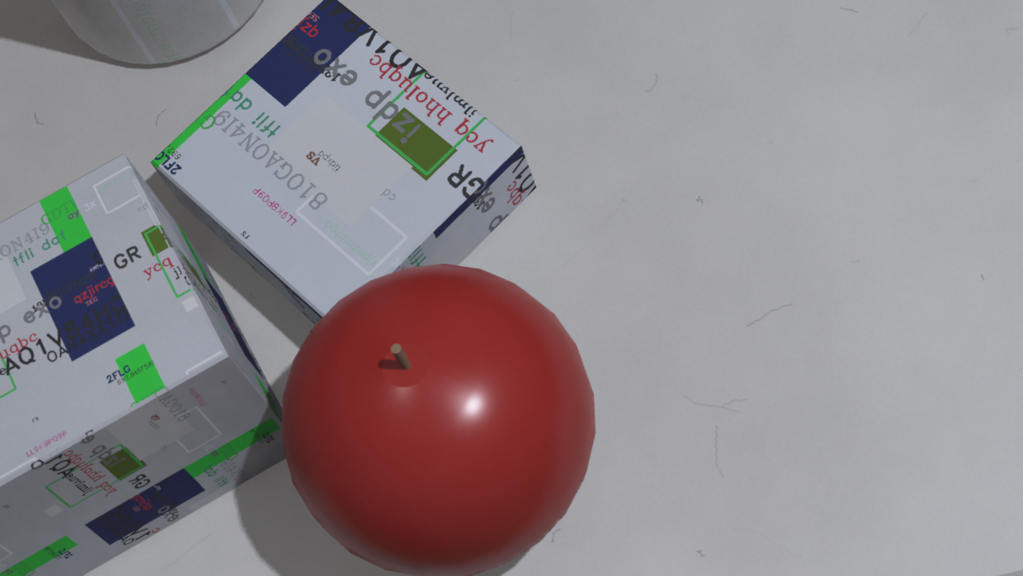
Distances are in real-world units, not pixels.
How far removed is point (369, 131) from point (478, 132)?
1.26 inches

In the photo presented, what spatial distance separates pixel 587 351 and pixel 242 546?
110 mm

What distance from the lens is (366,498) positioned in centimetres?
45.5

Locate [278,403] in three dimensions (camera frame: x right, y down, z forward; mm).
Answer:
(-66, 32, 535)

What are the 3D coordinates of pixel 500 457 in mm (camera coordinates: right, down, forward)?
(-3, 40, 452)

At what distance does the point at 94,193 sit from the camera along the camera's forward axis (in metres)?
0.498

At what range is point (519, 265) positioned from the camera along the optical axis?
0.544m

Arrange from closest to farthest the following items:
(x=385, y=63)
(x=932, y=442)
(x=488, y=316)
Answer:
(x=488, y=316), (x=932, y=442), (x=385, y=63)

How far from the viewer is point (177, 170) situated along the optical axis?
0.547 meters

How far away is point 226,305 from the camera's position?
550mm

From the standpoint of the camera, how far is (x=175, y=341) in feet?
1.559

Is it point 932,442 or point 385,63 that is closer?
point 932,442

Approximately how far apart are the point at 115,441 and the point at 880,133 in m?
0.230

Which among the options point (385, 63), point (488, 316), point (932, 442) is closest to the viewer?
point (488, 316)

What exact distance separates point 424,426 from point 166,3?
0.185 m

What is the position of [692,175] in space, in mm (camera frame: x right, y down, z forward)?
(52, -32, 546)

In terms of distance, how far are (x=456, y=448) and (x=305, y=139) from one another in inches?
5.20

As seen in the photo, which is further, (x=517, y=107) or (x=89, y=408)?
(x=517, y=107)

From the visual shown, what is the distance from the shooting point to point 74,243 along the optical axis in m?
0.493

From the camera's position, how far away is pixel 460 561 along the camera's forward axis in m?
0.465

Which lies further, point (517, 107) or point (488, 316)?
point (517, 107)

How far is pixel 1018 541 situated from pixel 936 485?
0.025 metres

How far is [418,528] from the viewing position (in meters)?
0.456
